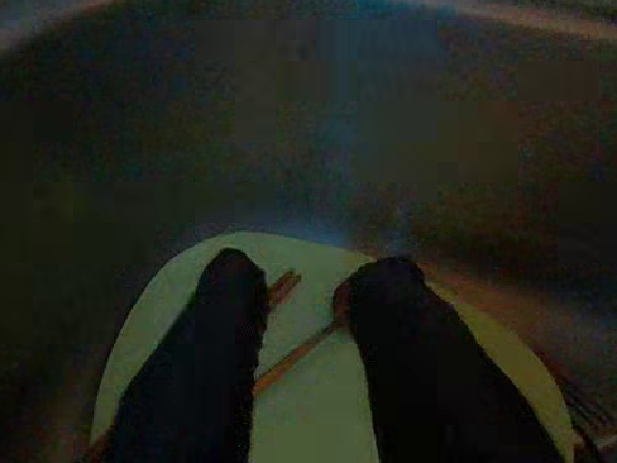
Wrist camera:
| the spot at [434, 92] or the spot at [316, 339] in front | the spot at [434, 92] |
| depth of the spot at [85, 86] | 193 millimetres |
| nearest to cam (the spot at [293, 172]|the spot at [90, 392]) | the spot at [90, 392] |
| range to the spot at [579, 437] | 274 millimetres |
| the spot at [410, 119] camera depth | 251 millimetres |
